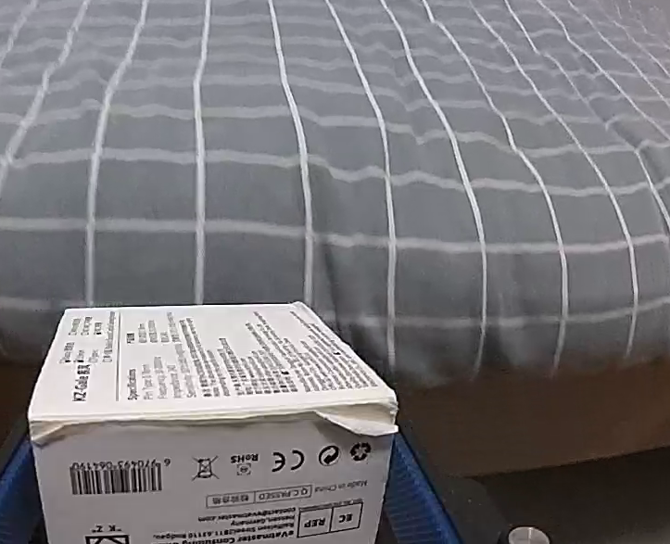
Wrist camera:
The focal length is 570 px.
**Question:** Answer this for the image: the spot at pixel x=235, y=40 closer to the camera than the spot at pixel x=436, y=518? (yes/no)
**Answer:** no

**Question:** I need the actual distance from the spot at pixel x=374, y=280 to the white printed box at x=205, y=410, not the on-screen one. Round it.
**Answer:** About 0.17 meters apart.

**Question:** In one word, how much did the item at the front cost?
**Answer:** Unknown

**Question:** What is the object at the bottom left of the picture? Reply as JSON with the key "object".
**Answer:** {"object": "white box with printed text"}

**Question:** At what distance from the camera does the white printed box at x=205, y=410 appear? Round it.
**Answer:** About 0.09 meters from the camera.

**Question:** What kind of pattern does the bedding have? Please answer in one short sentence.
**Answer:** It has a grid of pale lines on a grey background.

**Question:** How far is the spot at pixel x=633, y=325 from where the picture was taken? Round it.
**Answer:** Roughly 0.29 meters from the viewpoint.

